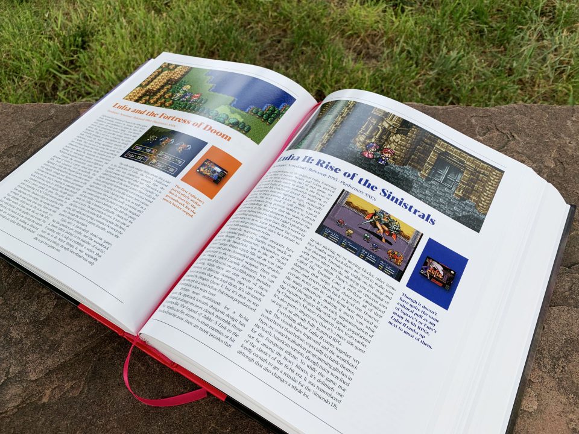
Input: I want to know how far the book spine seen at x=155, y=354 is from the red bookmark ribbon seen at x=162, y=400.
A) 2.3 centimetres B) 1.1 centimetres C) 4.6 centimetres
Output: A
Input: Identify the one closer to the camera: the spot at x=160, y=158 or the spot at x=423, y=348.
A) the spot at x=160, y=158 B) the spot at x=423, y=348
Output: B
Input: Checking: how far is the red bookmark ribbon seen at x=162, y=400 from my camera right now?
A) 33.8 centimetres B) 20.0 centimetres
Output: A
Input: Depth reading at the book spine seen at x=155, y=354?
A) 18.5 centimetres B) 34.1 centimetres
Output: B
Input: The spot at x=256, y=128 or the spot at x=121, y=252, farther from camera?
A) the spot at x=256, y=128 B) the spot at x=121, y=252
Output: A
